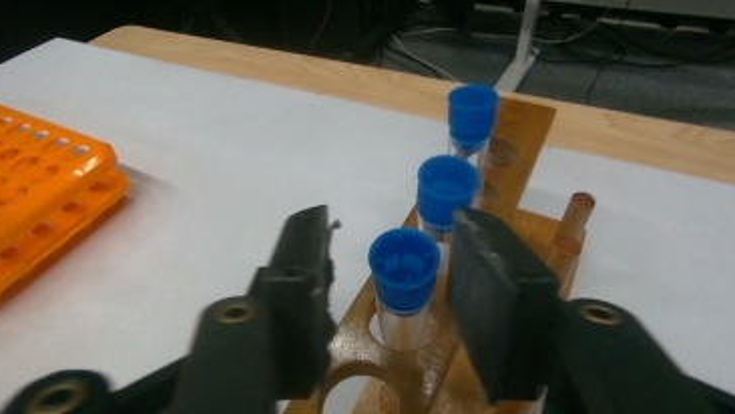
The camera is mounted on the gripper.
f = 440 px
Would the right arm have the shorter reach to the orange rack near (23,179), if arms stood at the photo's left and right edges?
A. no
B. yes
A
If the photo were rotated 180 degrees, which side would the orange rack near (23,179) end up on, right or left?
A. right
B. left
A
